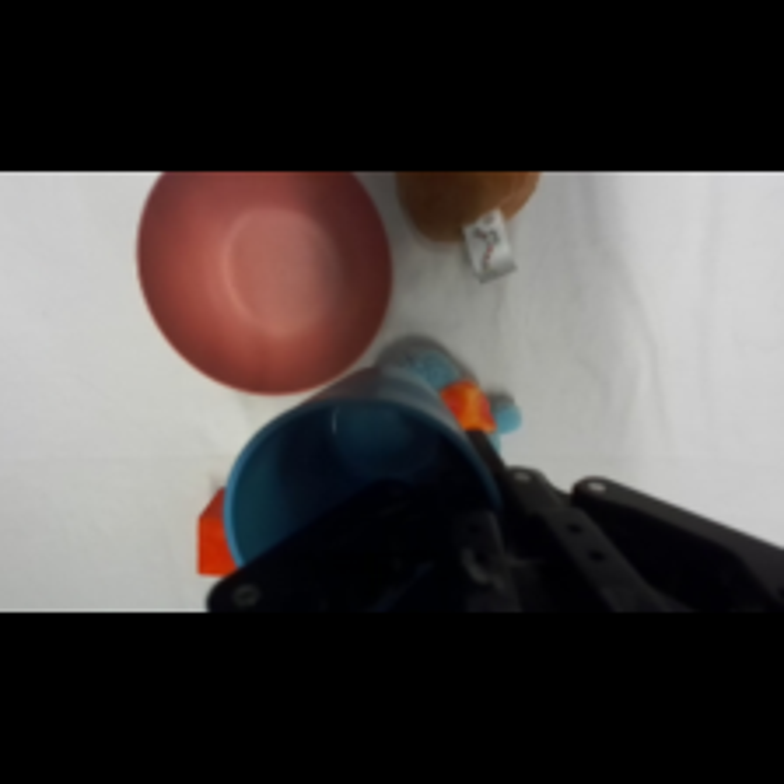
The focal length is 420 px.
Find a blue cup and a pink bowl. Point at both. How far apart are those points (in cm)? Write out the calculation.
Blue cup: pixel (341, 477), depth ≈ 17.7 cm
Pink bowl: pixel (264, 278), depth ≈ 34.4 cm
Gap across the image ≈ 15.5 cm
Depth gap = 34.4 − 17.7 = 16.7 cm
Distance = √(gap across the image² + depth gap²) = √(15.5² + 16.7²) = 22.8 cm
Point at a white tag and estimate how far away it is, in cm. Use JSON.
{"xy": [491, 243], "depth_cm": 27.9}
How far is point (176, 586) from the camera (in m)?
0.425
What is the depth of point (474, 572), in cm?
7.8
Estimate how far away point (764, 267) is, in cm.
34.6
